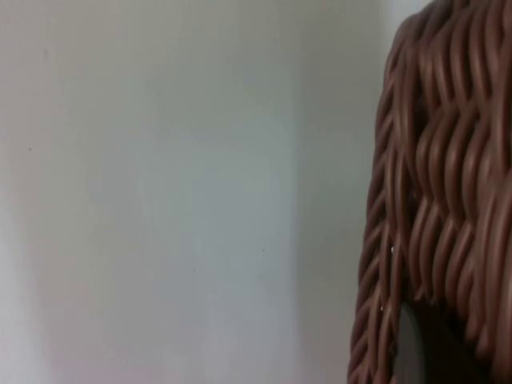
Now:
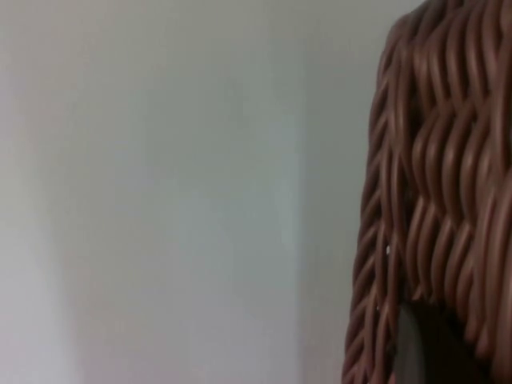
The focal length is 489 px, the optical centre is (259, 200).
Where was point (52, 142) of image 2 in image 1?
[27, 90]
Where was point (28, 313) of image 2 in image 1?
[14, 254]
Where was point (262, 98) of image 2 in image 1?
[233, 46]
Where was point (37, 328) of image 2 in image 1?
[23, 269]
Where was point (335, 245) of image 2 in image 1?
[311, 191]
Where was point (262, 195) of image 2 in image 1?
[236, 143]
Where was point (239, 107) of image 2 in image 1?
[210, 56]
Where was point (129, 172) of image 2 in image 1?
[104, 119]
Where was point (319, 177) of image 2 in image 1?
[293, 125]
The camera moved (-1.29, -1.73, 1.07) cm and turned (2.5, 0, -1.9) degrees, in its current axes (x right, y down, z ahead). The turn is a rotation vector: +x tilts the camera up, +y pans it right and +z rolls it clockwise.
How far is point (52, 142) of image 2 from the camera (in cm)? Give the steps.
In image 1: (27, 90)
Lens distortion: small
Corrected for the turn = (27, 90) rotated by (-2.5, 0, 1.9) degrees = (33, 105)
Disparity in y = 105 − 142 = -37 px
Pixels from centre = 105 − 200 = -95 px
Depth = (focal length × move down − pixels from centre × move ahead) / disparity = (489 × (-1.73) − (-95) × 1.07) / (-37) = (-845.97 − (-101.65)) / (-37) = -744.32 / (-37) = 20.1 cm
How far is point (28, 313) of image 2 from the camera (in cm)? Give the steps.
In image 1: (14, 254)
Lens distortion: small
Corrected for the turn = (14, 254) rotated by (-2.5, 0, 1.9) degrees = (11, 267)
Disparity in y = 267 − 313 = -46 px
Pixels from centre = 267 − 200 = 67 px
Depth = (focal length × move down − pixels from centre × move ahead) / disparity = (489 × (-1.73) − 67 × 1.07) / (-46) = (-845.97 − 71.69) / (-46) = -917.66 / (-46) = 19.9 cm
